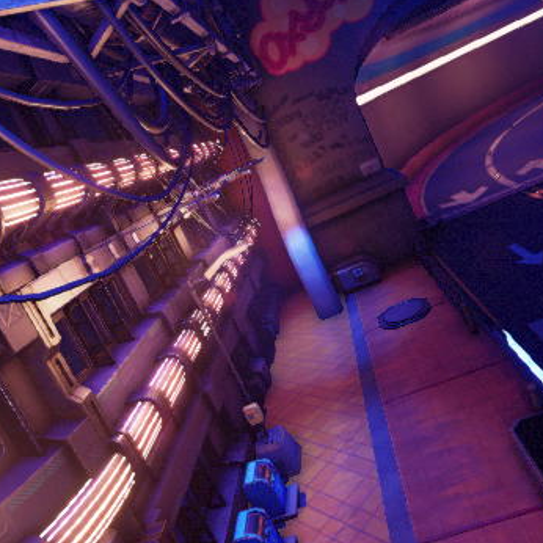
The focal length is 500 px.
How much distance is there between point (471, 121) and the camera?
178 ft

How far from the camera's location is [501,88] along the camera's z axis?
57372 millimetres

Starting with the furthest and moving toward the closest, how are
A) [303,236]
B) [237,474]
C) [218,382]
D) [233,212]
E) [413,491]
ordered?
[233,212] → [303,236] → [218,382] → [237,474] → [413,491]

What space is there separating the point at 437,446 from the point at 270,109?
17.2m

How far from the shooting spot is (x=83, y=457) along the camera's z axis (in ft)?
25.4

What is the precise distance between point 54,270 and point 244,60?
10.5m

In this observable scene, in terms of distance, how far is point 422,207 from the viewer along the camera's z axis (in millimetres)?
33631

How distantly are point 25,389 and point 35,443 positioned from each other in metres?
0.86

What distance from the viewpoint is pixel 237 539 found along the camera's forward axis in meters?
10.6

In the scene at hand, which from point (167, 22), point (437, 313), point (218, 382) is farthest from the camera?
point (437, 313)

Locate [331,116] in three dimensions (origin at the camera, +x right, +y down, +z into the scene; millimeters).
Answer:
(2887, -7507, 23830)

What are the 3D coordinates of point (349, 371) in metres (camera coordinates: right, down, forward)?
(2.63, 3.34, 17.41)

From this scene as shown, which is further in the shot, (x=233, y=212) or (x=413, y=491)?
(x=233, y=212)

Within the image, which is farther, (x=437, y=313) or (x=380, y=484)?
(x=437, y=313)

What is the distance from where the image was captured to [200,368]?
1463 cm

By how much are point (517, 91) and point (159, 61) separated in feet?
193

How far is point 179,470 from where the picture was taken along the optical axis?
35.6 ft

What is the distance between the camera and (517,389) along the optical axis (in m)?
12.8

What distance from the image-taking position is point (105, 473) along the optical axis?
310 inches

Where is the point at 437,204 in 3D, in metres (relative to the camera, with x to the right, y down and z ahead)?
(10.77, -4.46, 32.79)

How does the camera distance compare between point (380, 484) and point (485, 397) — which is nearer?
point (380, 484)

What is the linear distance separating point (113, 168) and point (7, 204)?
4463 mm

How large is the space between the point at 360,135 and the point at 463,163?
2022cm
